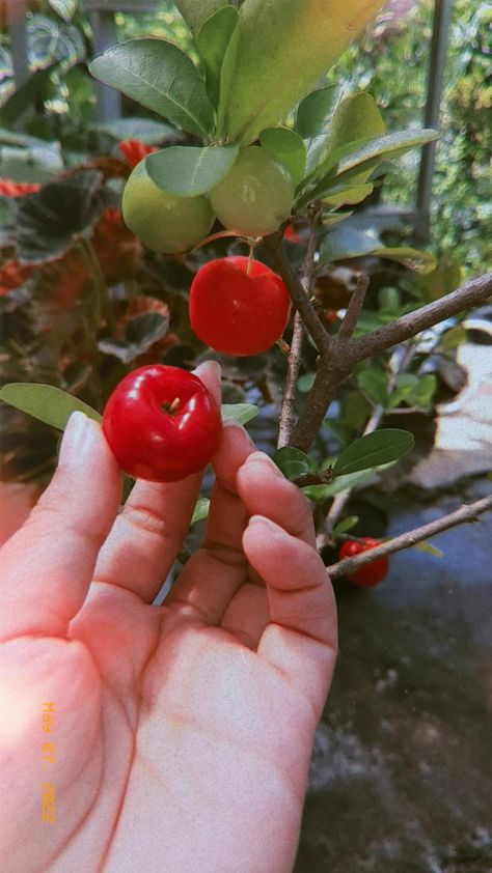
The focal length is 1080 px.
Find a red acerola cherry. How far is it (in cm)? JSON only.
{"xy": [162, 424], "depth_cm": 24.2}
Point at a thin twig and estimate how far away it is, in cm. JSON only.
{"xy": [296, 345], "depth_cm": 28.2}
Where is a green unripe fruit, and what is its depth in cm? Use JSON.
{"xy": [164, 215], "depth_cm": 22.6}
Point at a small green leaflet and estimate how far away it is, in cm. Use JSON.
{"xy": [159, 82], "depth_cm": 22.3}
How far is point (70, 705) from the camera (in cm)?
24.6
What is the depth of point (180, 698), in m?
0.269
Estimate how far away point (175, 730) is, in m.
0.264
